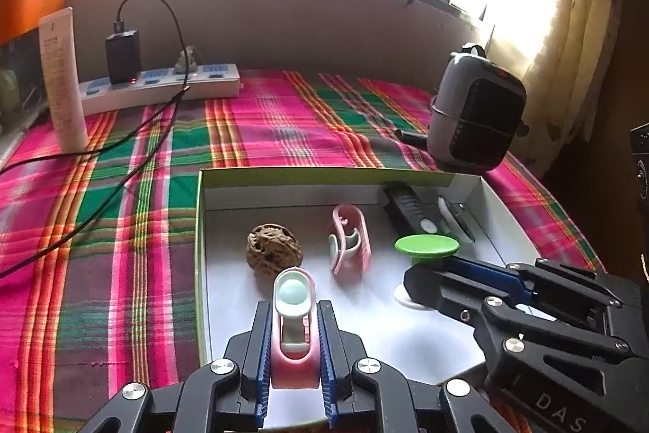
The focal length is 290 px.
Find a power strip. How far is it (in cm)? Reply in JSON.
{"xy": [210, 81], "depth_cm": 30.9}
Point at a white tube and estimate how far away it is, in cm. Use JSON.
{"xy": [74, 121], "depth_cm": 20.6}
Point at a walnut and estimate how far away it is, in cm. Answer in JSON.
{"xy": [273, 249], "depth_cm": 15.2}
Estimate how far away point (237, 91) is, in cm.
33.0
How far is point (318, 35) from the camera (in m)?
0.462
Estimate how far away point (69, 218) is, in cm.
17.2
